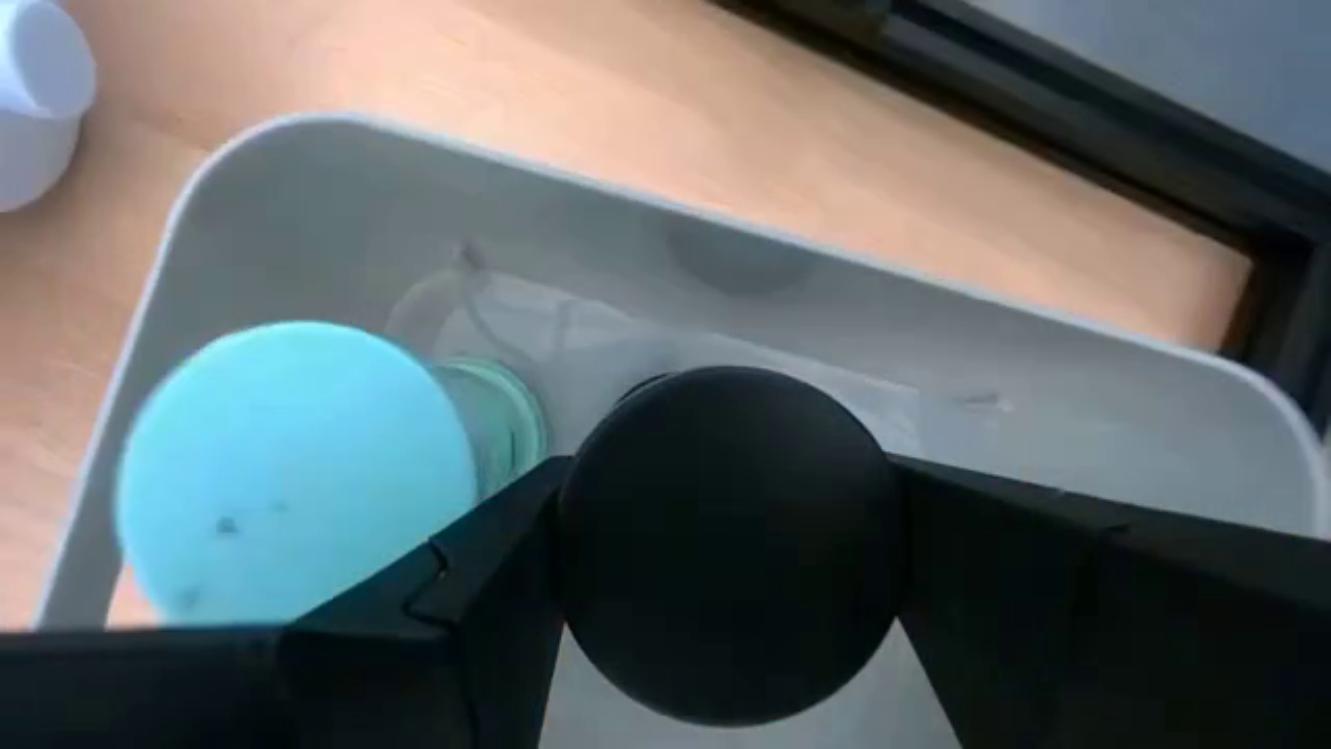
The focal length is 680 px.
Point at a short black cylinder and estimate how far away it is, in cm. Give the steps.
Location: (728, 546)
Endpoints: (556, 546), (903, 546)
Span in pixels = 903 - 556 = 347 px
Real span ≈ 4.5 cm
Depth = focal length × real span / span in pixels = 680 × 4.5 / 347 = 8.8 cm
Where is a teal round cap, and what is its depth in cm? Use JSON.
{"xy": [302, 469], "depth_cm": 8.2}
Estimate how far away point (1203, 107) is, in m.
0.20
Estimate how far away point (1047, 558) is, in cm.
6.4
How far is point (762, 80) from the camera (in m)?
0.19
